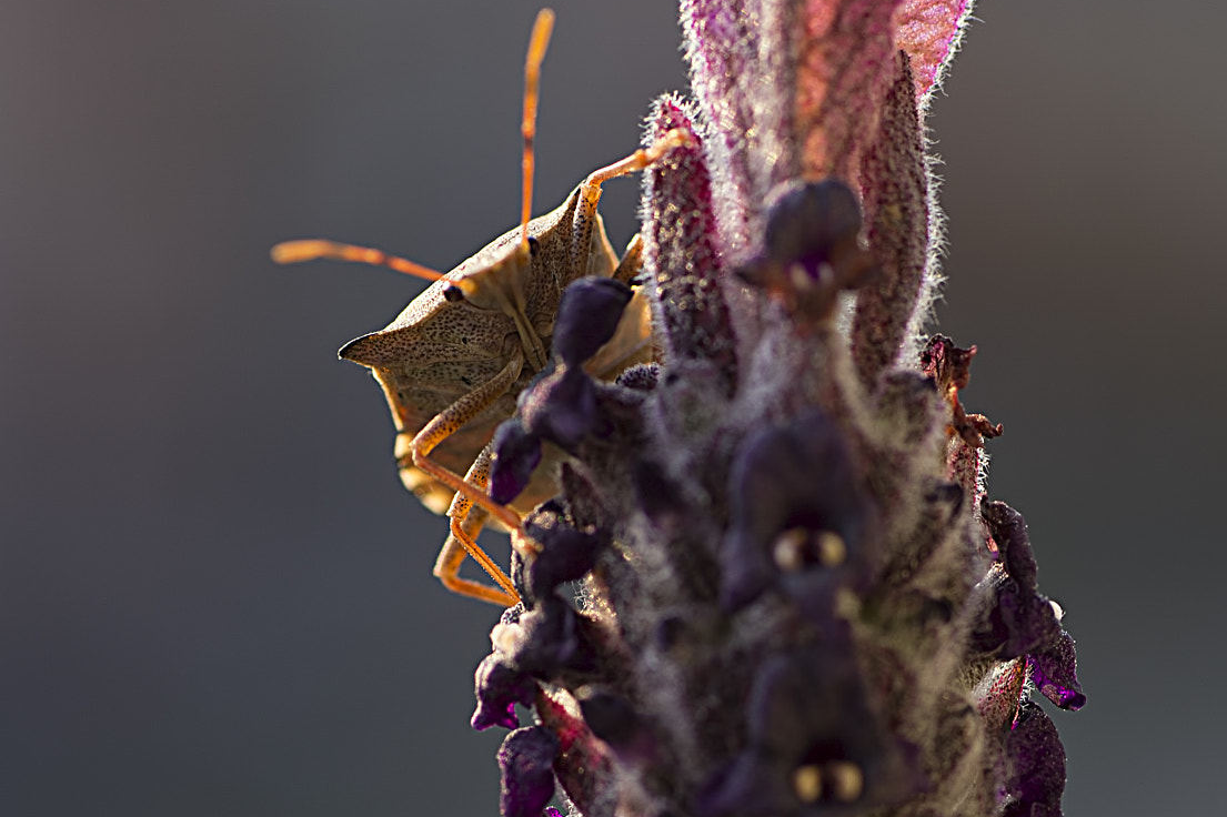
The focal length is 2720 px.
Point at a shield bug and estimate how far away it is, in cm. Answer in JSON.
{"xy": [488, 345], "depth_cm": 7.3}
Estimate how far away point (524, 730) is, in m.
0.057
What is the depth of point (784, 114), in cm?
5.5
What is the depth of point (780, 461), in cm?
5.1
